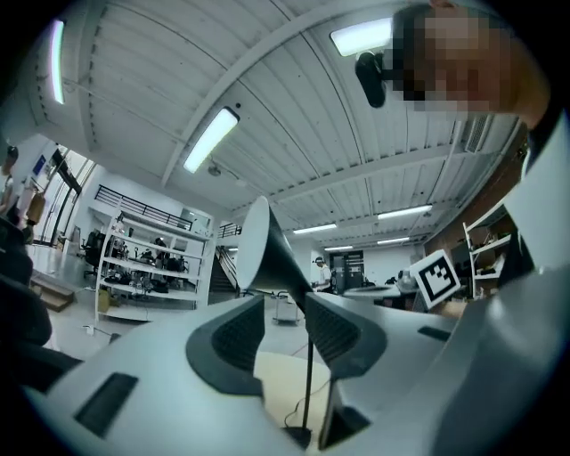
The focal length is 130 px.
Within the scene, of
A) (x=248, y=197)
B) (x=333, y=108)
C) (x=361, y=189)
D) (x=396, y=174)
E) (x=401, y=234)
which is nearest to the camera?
(x=333, y=108)

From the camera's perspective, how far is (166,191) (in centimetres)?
244.4

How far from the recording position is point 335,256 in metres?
6.25

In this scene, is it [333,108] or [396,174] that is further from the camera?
[396,174]

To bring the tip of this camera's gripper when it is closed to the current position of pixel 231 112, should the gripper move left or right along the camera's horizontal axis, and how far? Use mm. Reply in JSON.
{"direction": "left", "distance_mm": 504}

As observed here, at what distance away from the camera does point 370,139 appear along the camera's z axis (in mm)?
1456

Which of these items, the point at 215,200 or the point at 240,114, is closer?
the point at 240,114

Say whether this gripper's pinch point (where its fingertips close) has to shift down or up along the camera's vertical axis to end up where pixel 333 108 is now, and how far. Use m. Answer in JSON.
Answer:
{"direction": "up", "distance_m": 1.399}

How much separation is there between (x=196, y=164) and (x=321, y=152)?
180.3cm

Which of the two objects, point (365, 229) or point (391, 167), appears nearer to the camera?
point (391, 167)

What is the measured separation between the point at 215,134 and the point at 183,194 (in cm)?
235.4

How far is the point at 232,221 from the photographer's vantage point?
391.2 cm

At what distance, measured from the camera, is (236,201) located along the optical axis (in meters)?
3.34

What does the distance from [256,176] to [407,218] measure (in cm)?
461.3

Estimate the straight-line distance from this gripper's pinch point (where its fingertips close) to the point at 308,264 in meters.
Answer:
5.12

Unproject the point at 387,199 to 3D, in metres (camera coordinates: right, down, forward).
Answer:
(2.438, -0.661, 2.694)

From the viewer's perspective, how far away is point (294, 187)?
8.514 feet

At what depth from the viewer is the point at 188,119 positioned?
124.1 cm

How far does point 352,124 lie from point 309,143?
2.037 ft

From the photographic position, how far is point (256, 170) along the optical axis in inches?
88.53

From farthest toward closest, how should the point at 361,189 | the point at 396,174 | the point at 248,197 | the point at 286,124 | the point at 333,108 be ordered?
1. the point at 248,197
2. the point at 361,189
3. the point at 396,174
4. the point at 286,124
5. the point at 333,108

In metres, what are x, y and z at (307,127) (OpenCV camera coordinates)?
(0.289, -1.259, 1.449)

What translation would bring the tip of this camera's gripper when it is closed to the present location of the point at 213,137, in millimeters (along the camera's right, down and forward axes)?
(-784, -1038, 1093)

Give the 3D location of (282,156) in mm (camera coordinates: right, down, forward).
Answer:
(-29, -1106, 1931)

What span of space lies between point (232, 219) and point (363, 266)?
5716 millimetres

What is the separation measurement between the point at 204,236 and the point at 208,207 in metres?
0.98

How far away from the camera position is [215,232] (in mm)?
3154
